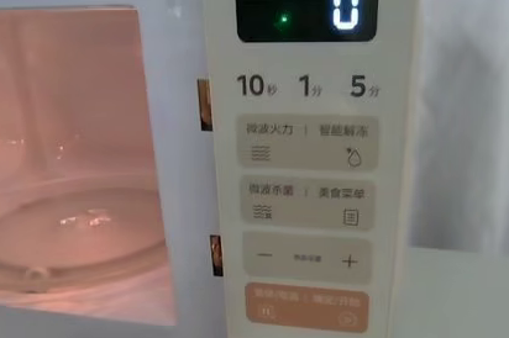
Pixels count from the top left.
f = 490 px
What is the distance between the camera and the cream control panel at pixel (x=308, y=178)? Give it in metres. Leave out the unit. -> 0.204
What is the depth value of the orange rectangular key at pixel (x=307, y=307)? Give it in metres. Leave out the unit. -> 0.231
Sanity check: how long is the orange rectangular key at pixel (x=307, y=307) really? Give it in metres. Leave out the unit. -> 0.058
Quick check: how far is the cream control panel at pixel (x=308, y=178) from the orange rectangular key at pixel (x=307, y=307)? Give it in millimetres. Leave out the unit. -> 64
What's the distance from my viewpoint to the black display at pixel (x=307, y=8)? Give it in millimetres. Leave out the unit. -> 177
